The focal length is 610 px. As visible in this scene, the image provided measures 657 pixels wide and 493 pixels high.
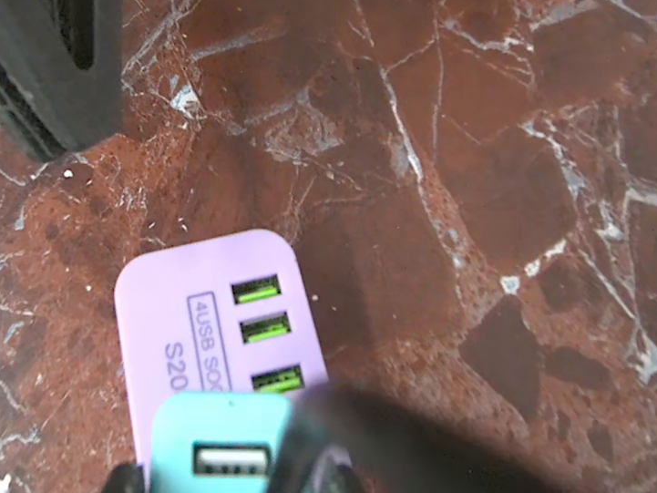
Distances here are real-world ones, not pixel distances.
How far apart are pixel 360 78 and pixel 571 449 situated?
125mm

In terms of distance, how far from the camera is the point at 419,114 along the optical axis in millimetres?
223

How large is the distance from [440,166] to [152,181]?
9.8 centimetres

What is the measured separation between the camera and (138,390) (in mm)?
148

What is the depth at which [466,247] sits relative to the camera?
211 millimetres

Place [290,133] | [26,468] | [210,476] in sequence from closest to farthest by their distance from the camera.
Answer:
[210,476] → [26,468] → [290,133]

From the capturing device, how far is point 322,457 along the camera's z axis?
0.089 m

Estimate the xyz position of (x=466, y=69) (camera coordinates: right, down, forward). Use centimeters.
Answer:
(5.0, -6.2, 23.2)

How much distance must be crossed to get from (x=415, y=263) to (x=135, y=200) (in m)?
0.093

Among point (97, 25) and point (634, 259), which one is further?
point (634, 259)

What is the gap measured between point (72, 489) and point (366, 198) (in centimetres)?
11.9

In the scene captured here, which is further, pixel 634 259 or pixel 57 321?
pixel 634 259

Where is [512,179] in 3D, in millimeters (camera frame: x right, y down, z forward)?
(61, -23, 222)

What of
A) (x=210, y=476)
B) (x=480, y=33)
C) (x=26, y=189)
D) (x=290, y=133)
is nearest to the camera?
(x=210, y=476)

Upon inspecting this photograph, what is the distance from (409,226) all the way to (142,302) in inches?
3.67

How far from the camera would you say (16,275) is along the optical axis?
18.1cm

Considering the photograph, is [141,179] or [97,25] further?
[141,179]

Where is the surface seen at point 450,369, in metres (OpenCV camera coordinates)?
(0.034, 0.032, 0.199)

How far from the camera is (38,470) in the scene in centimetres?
16.8

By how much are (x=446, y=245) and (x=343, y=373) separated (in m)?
0.052

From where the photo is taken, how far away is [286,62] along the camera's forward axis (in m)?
0.220

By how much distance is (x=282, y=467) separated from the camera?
0.086m

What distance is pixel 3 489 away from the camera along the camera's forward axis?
6.52 inches
